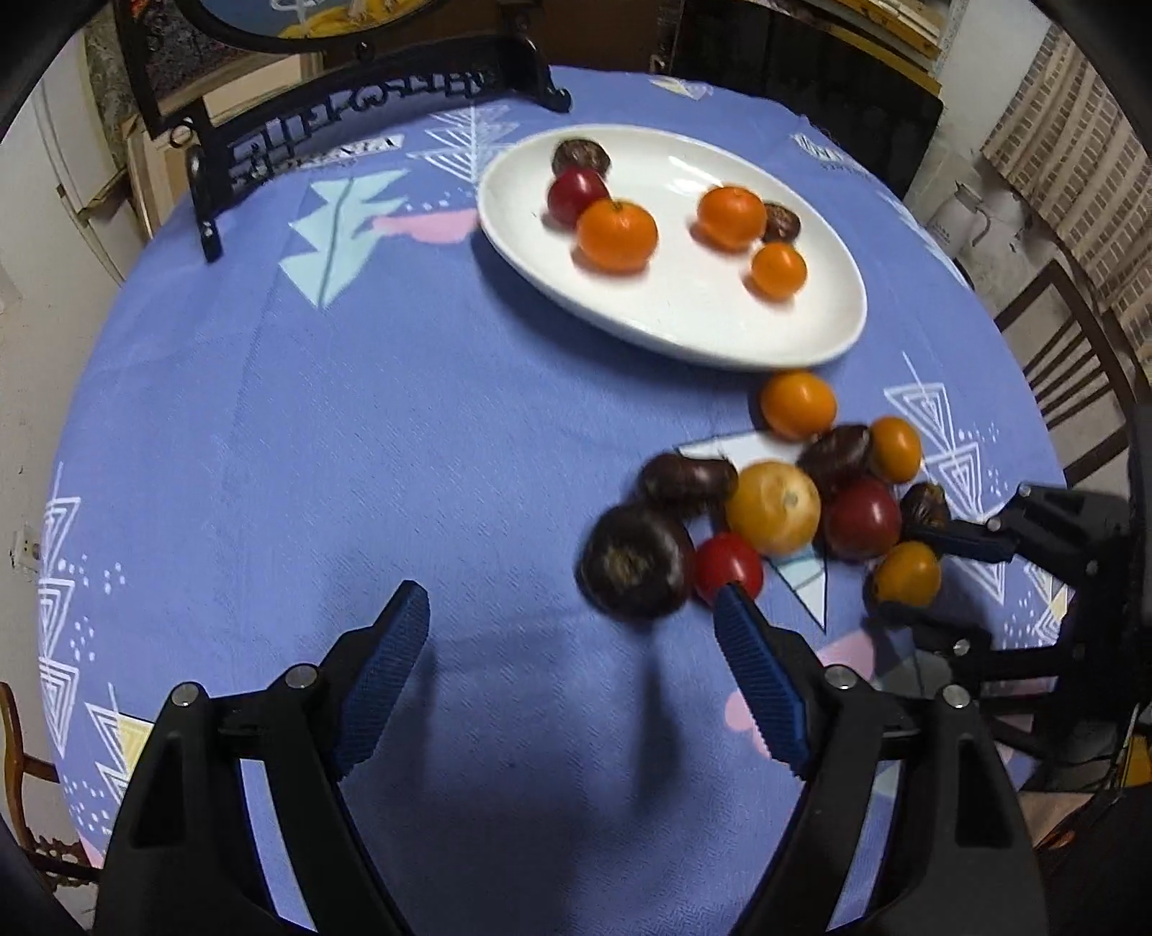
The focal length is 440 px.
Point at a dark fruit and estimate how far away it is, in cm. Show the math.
Position in the image: (638, 564)
Edge pixels: (586, 543), (692, 587)
Size in pixels = √((692 − 586)² + (587 − 543)²) = 115 px
True size ≈ 4.1 cm
Depth = focal length × true size ÷ size in pixels = 440 × 4.1 ÷ 115 = 15.7 cm
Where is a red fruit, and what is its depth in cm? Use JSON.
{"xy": [577, 186], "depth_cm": 21.7}
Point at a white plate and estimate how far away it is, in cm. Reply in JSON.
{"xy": [690, 307], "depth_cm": 22.9}
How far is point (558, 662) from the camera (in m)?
0.157
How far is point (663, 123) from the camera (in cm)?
36.2
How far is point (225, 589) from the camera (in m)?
0.148
